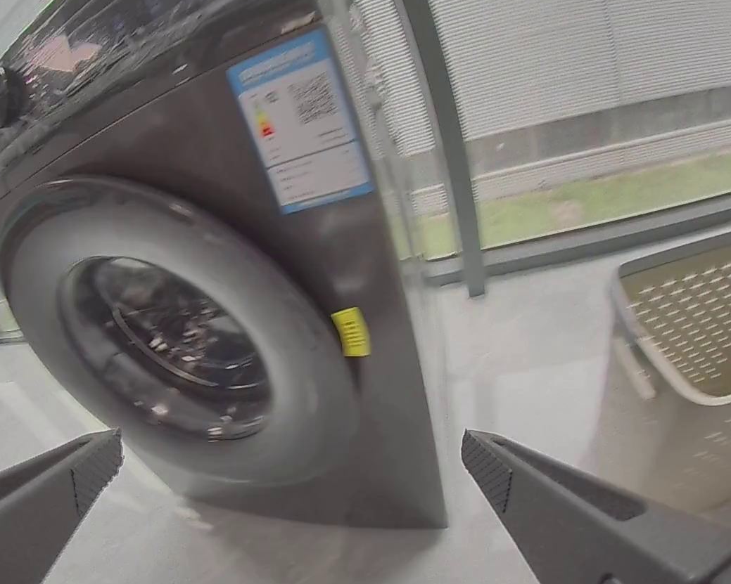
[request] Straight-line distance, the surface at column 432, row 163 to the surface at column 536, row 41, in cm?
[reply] 41 cm
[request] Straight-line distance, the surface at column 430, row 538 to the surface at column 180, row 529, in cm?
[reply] 51 cm
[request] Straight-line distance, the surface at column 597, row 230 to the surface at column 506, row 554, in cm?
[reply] 92 cm
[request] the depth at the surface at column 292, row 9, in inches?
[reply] 7 in
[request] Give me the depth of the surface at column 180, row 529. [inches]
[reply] 25 in
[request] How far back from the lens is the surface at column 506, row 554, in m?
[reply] 0.52 m
